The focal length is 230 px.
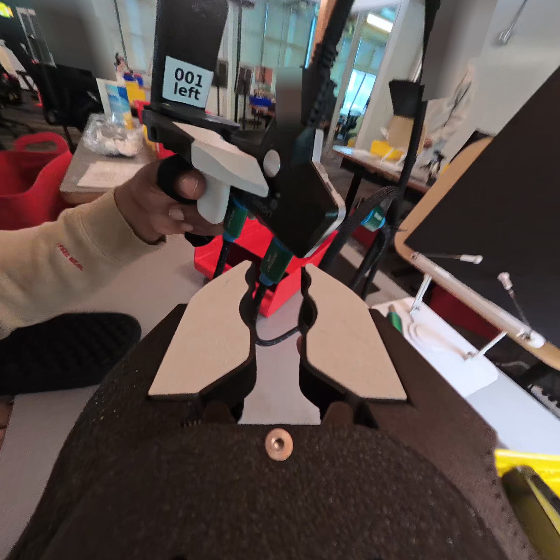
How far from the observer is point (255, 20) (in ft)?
15.562

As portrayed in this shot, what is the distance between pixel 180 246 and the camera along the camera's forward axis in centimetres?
61.6

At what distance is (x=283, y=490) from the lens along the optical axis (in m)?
0.043

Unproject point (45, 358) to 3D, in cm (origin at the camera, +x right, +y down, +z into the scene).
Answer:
(-32.7, 11.0, 32.9)

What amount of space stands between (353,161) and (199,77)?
2238 millimetres

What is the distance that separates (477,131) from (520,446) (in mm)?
2850

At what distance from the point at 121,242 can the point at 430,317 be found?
61.7cm

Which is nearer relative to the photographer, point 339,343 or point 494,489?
point 494,489

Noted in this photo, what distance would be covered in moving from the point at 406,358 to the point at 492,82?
5.328 m

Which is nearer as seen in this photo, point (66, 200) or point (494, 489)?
point (494, 489)

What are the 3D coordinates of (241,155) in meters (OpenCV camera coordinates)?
(-0.022, -0.072, 0.136)

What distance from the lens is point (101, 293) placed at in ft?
1.515

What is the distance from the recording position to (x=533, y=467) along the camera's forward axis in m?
0.262

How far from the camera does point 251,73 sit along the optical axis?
3019 millimetres

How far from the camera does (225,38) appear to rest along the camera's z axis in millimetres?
4667

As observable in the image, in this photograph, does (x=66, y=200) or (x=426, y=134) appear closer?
(x=66, y=200)

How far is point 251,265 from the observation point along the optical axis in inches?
4.76
